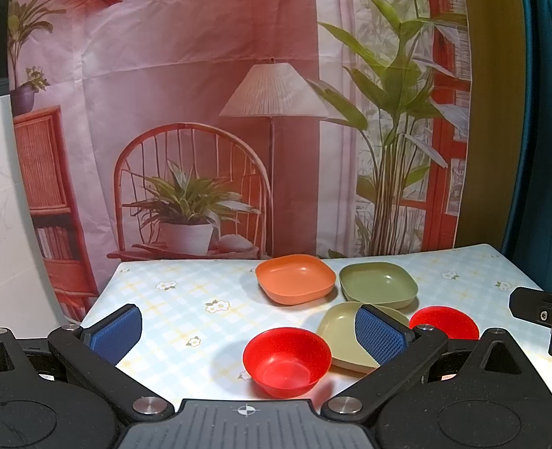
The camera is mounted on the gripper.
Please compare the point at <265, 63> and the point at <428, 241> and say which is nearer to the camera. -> the point at <265, 63>
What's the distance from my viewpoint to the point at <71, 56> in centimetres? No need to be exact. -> 58 centimetres
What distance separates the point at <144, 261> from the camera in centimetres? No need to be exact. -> 75 centimetres
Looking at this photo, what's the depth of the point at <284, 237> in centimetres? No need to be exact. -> 77 centimetres
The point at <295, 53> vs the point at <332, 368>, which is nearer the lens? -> the point at <332, 368>
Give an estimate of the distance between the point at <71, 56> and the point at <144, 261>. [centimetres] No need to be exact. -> 54 centimetres
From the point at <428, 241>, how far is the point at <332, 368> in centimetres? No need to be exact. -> 48 centimetres
